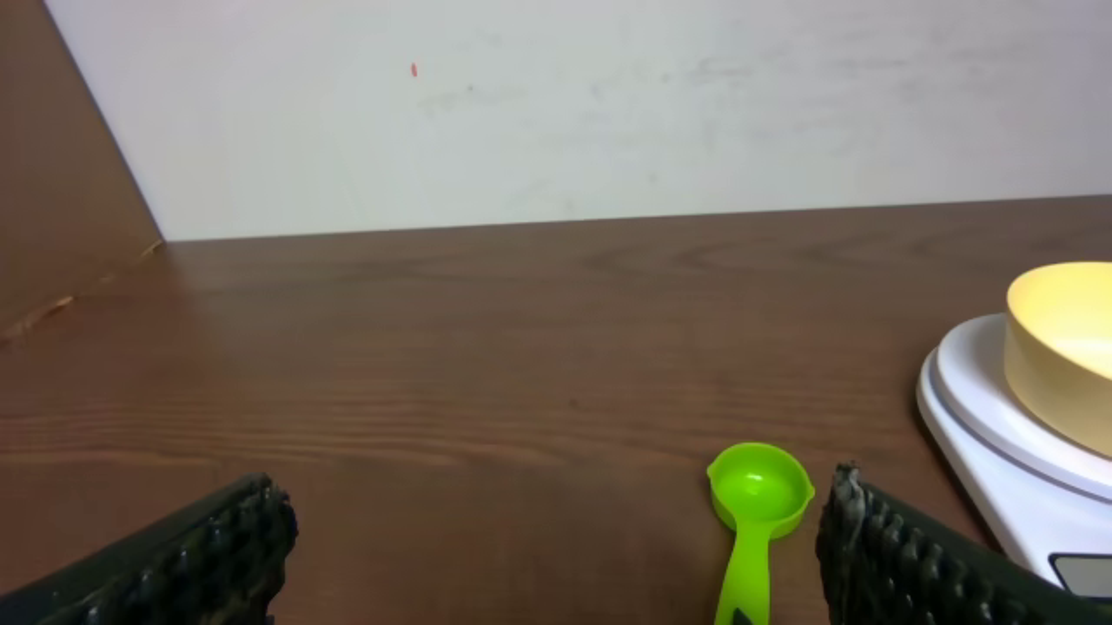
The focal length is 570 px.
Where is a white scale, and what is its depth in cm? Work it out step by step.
Position in the image: (1036, 480)
Edge pixels: (973, 500), (1067, 441)
Size in the image = √((1067 - 973)² + (500 - 441)²) = 111 px
Actual size ≈ 4.8 cm
Depth = focal length · actual size / size in the image = 570 · 4.8 / 111 = 24.6 cm
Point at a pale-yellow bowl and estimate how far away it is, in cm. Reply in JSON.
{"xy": [1060, 296], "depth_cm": 29.5}
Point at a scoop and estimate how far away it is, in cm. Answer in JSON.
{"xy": [761, 492], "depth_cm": 27.8}
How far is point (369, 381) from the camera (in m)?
0.403
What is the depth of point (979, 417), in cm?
27.6
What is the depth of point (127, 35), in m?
0.553
